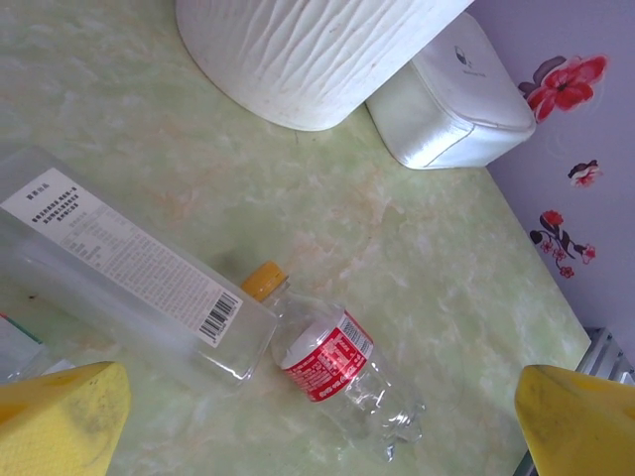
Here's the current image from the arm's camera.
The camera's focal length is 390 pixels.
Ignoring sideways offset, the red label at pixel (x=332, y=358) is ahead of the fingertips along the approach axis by 4.4 in.
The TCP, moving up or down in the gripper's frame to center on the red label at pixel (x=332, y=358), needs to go 4.6 in down.
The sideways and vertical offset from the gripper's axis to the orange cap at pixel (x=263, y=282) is 1.6 in left and 3.3 in down.
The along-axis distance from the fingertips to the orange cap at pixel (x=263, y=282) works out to 5.8 in.
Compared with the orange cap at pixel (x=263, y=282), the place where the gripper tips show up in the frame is lower.
